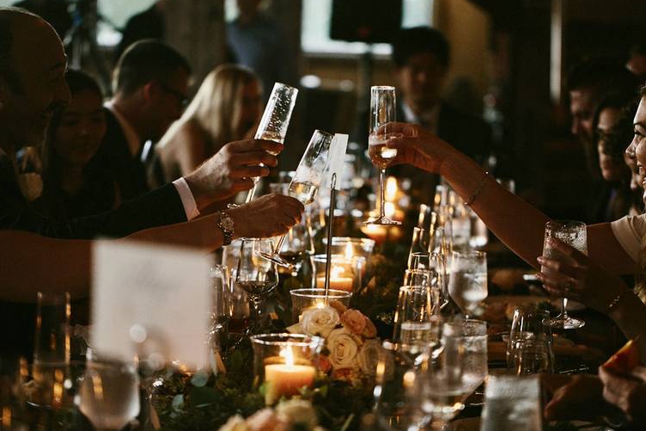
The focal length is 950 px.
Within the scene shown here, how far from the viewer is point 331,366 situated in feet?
5.71

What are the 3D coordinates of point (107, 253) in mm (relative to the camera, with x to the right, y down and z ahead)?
(-287, 51, 1269)

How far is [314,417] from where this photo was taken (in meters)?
1.30

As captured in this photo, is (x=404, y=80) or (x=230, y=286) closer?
(x=230, y=286)

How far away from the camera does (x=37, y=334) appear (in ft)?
5.21

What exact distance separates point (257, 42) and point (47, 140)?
4.40 metres

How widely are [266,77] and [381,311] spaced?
5966mm

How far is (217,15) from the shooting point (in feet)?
21.7

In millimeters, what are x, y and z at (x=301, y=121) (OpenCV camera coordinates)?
(-217, -927, 9423)

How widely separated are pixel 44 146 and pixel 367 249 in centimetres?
179

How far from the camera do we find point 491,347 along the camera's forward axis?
2.37 metres

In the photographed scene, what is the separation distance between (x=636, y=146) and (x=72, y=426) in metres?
1.92

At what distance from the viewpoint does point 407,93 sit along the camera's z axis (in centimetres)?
604

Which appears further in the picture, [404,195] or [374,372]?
[404,195]

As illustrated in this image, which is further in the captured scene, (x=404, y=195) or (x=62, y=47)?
(x=404, y=195)

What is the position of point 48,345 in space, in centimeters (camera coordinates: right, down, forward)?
(-46, 22, 159)

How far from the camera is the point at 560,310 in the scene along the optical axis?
275 cm

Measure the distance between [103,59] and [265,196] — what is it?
177 inches

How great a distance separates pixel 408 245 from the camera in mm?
3500

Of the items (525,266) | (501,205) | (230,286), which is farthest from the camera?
(525,266)

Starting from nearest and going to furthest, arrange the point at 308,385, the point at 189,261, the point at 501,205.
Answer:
1. the point at 189,261
2. the point at 308,385
3. the point at 501,205

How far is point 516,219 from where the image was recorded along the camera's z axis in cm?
273

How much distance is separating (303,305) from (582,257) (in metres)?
0.65
